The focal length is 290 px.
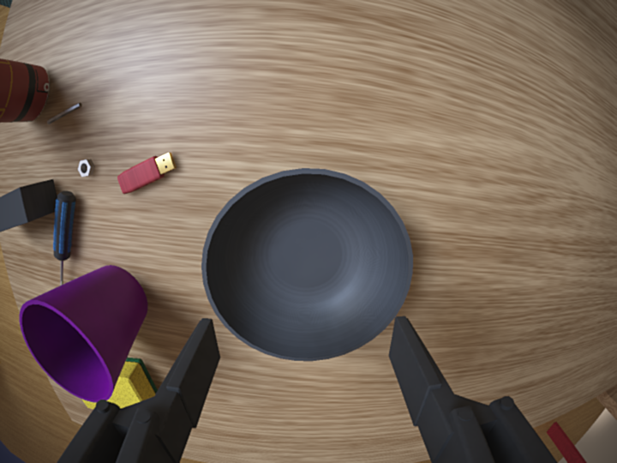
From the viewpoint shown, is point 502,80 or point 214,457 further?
point 214,457

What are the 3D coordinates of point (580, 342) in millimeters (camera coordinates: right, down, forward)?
(416, 170, 276)

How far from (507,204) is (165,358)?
0.346m

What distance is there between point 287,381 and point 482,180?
0.250 meters

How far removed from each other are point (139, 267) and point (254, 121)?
15.0 cm

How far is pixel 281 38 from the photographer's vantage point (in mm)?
166

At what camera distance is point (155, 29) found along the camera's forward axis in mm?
156

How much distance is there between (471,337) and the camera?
0.809 ft

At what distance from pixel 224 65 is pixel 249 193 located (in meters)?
0.096

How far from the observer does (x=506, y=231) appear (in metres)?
0.214

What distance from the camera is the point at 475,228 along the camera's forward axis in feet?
0.696

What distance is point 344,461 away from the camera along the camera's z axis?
304 millimetres

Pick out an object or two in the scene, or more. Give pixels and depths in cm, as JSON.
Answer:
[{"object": "screwdriver", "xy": [63, 227], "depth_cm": 18.0}, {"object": "block", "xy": [27, 204], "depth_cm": 15.1}, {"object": "cup", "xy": [99, 319], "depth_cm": 14.6}, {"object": "USB stick", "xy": [146, 172], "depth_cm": 18.0}, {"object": "bowl", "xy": [307, 264], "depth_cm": 21.0}, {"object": "nut", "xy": [83, 167], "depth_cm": 18.1}]

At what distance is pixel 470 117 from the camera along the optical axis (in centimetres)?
18.5

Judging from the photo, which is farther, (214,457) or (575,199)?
(214,457)

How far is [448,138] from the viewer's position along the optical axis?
19.0cm

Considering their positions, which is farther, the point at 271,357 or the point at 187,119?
the point at 271,357

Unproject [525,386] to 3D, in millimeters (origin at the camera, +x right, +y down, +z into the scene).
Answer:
(311, 221, 287)
